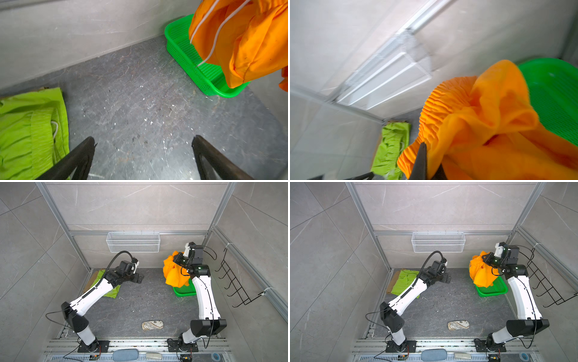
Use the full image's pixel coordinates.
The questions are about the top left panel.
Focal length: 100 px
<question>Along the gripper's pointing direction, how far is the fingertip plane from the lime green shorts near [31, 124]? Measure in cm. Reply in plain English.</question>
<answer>Moving straight along its axis, the tool tip reaches the level of the lime green shorts near [31, 124] after 14.8 cm.</answer>
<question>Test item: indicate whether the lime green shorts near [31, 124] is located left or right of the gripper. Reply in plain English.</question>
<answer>Relative to my fingers, the lime green shorts near [31, 124] is on my left.</answer>
